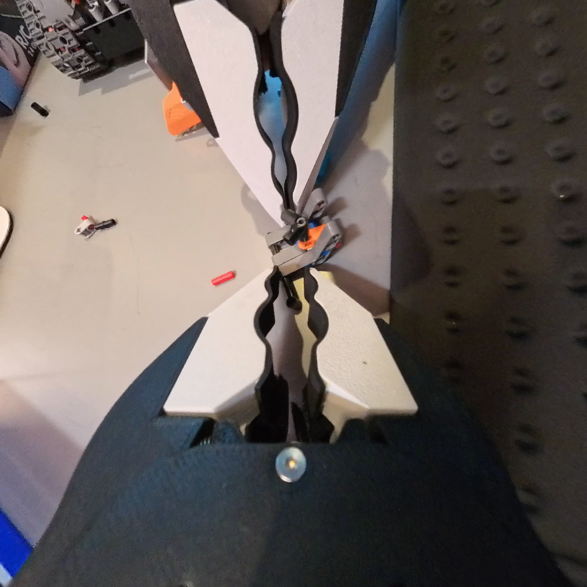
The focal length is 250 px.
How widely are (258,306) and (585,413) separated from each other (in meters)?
0.133

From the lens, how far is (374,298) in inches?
5.62

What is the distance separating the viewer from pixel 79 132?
242mm

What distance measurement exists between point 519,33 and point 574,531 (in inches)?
9.29

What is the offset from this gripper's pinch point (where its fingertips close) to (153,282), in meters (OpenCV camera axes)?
(-0.103, 0.007, 0.029)

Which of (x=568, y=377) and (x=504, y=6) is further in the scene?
(x=504, y=6)

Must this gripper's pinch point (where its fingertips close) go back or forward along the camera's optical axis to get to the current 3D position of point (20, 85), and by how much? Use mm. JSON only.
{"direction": "forward", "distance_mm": 129}

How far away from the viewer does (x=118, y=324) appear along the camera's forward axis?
0.589ft

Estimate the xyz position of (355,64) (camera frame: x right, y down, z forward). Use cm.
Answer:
(2.6, -9.7, 10.5)

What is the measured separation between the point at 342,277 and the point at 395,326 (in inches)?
1.64

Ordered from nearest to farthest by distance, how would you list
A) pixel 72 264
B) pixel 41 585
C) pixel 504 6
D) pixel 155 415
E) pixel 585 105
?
pixel 41 585 → pixel 155 415 → pixel 585 105 → pixel 504 6 → pixel 72 264

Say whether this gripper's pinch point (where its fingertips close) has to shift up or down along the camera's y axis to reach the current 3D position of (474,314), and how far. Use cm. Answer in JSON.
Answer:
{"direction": "down", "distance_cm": 2.5}

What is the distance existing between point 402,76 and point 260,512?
0.728 feet

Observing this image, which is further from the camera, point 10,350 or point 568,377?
point 10,350

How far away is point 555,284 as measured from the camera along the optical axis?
0.107 m

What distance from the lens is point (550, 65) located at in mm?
129

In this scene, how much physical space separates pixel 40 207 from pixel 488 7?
37.2cm

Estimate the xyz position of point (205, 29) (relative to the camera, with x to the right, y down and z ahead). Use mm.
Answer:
(-32, -96, 89)

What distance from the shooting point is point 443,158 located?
13.2 cm

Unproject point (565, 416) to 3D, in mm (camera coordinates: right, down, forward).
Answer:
(106, 48, 96)

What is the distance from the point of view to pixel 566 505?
0.090 metres

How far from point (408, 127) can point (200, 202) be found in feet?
0.488

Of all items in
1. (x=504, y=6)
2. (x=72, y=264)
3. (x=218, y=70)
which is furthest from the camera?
(x=72, y=264)

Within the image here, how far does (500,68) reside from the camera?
135 mm

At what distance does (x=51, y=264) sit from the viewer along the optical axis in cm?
20.9

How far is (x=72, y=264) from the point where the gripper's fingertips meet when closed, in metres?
0.190

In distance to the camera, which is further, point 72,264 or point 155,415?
point 72,264
